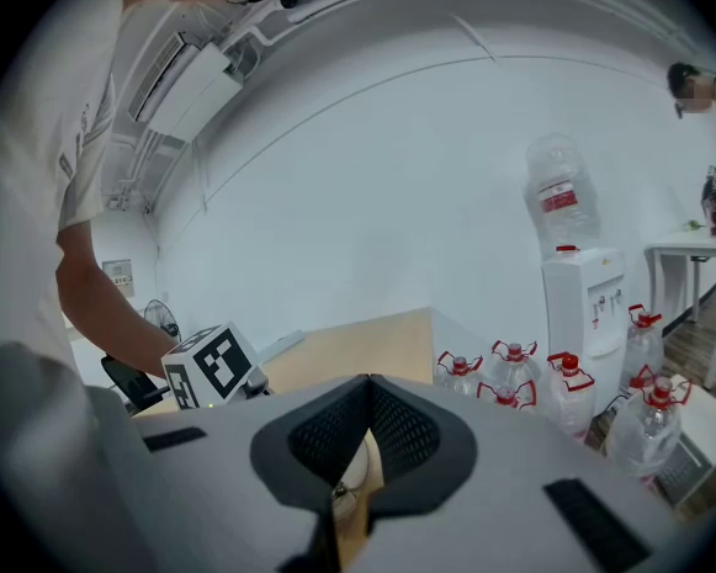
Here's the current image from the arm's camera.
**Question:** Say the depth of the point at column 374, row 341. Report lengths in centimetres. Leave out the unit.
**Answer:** 67.4

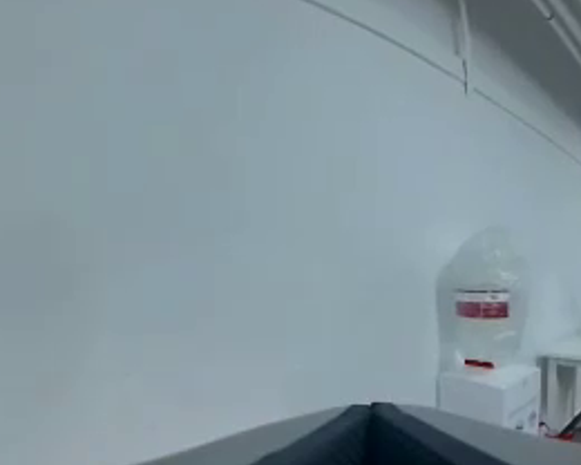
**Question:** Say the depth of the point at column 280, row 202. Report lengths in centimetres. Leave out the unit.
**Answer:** 93.7

